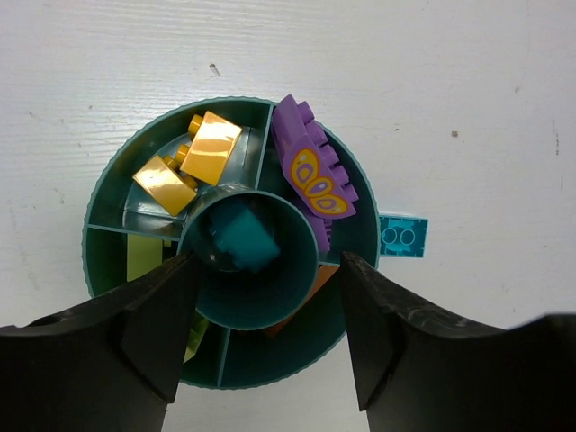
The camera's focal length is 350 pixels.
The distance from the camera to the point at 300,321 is 22.5 centimeters.
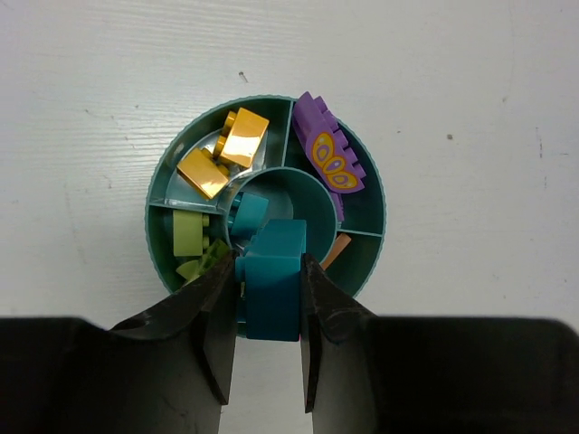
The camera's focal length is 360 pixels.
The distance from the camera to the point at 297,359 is 33.0 centimeters.
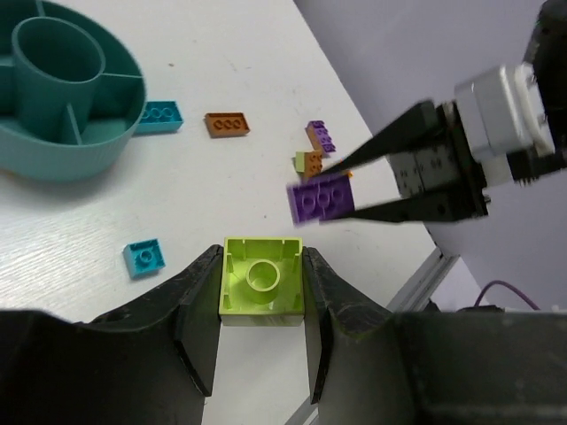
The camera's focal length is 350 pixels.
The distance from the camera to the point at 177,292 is 9.3 centimeters.
